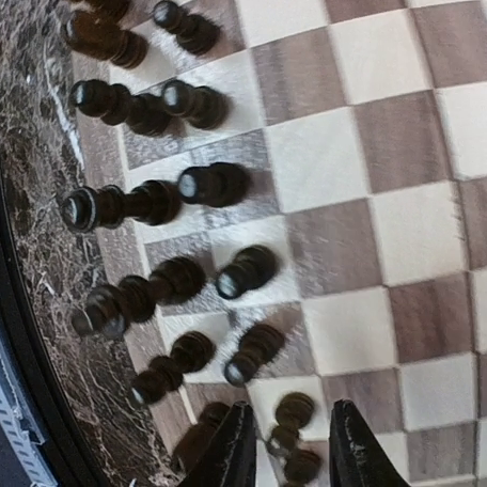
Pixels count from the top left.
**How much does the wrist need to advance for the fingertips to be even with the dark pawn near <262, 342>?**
0.032 m

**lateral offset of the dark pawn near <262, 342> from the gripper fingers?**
0.011 m to the left

